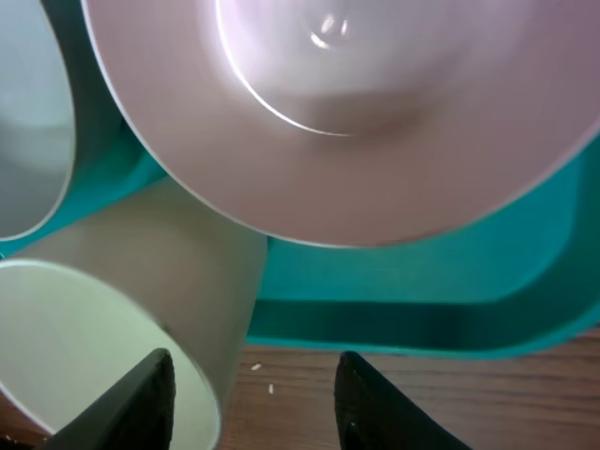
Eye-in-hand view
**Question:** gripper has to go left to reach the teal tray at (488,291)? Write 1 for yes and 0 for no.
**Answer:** 0

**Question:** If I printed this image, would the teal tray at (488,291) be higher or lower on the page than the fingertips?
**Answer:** higher

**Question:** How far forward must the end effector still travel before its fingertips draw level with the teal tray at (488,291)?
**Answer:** 5.7 cm

